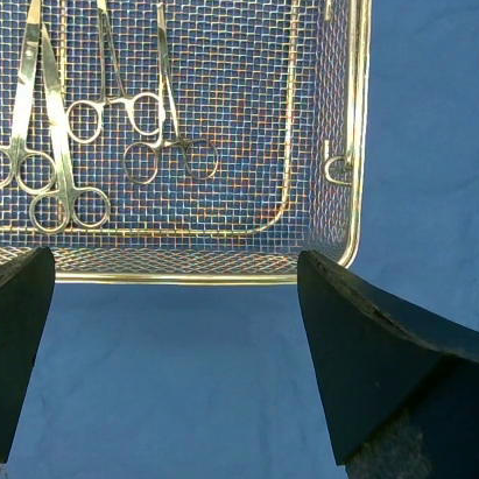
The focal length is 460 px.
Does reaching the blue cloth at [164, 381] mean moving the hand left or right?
left

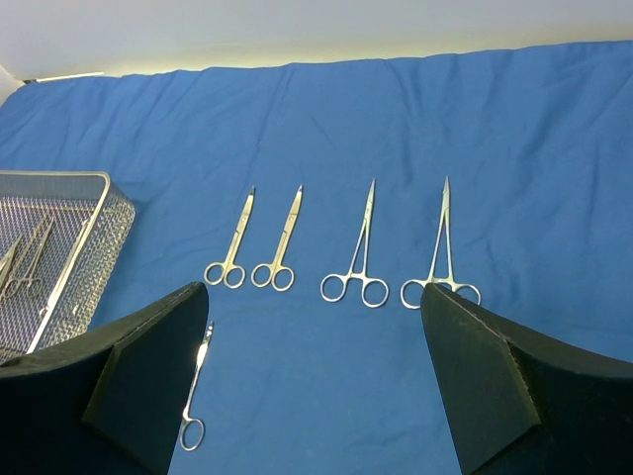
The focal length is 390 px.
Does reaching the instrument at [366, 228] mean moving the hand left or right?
right

